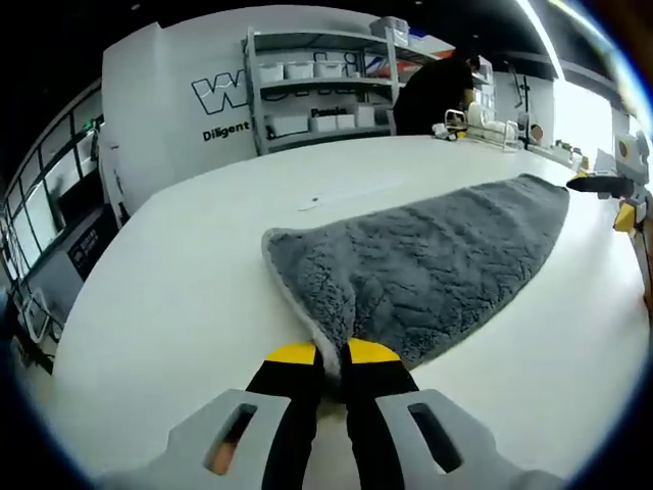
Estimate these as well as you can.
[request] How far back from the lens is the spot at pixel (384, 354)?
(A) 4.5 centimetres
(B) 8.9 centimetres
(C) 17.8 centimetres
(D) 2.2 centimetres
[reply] B
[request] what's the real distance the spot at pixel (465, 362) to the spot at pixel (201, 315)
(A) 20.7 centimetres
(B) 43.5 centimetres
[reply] A
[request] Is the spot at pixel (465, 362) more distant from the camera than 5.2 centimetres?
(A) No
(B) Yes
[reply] B
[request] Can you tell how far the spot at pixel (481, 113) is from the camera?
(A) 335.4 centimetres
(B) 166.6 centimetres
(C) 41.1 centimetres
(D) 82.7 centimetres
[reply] D
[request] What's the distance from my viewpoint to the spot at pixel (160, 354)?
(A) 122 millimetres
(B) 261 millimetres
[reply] A
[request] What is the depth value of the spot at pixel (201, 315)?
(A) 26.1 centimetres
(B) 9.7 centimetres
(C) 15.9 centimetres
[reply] C
